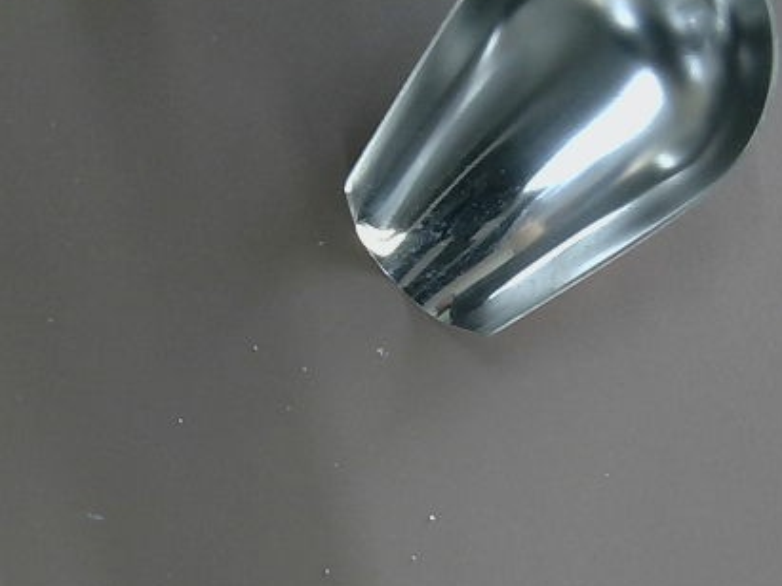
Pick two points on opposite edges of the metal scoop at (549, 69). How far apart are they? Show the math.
Actual span ~ 9.6 cm
Endpoints: (454, 8), (718, 177)
Span in pixels = sqrt((718 - 454)**2 + (177 - 8)**2) = 313 px
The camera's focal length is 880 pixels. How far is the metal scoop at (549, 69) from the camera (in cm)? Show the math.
Depth = focal length * actual span / span in pixels = 880 * 9.6 / 313 = 27.0 cm
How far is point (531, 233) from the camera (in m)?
0.288
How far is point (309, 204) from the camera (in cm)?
30.4
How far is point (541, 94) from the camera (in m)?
0.279
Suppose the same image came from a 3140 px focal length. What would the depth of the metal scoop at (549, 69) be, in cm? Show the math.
Depth = focal length * actual span / span in pixels = 3140 * 9.6 / 313 = 96.3 cm
